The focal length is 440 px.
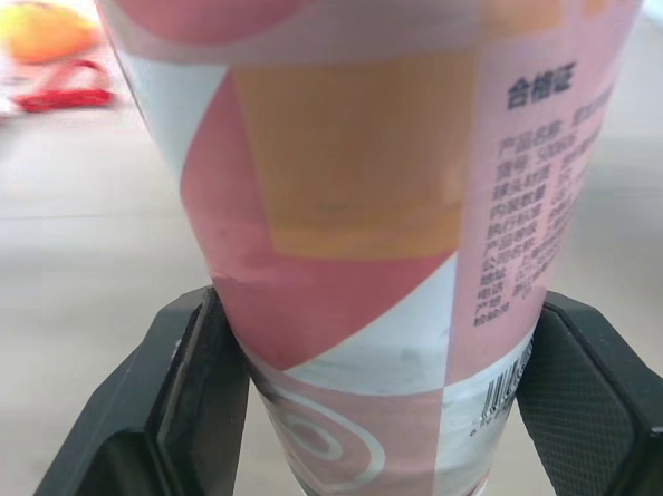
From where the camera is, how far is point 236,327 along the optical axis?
68 mm

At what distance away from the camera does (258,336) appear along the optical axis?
0.06 meters

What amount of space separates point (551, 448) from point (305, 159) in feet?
0.21

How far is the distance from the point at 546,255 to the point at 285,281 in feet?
0.12

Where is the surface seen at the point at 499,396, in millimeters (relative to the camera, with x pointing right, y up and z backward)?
(27, -24, -70)

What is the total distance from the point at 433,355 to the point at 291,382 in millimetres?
22

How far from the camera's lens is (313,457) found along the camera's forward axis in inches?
2.95

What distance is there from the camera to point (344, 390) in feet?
0.20

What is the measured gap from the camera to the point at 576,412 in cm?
6.5

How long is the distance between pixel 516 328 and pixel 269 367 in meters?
0.04

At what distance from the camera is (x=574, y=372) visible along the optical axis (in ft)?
0.22

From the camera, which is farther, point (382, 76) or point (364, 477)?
point (364, 477)

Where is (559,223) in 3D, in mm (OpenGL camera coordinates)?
(30, 3, -58)

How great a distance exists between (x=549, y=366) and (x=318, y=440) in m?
0.04

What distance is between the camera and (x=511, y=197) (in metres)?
0.05

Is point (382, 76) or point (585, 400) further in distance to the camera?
point (585, 400)

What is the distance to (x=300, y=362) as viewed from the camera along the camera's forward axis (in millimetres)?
61

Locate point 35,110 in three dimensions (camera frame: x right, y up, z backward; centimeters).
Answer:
(-27.0, 12.5, -39.5)

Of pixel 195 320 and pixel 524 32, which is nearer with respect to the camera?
pixel 524 32

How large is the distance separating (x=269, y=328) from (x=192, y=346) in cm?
1.4

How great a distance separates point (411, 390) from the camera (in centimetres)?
6.0
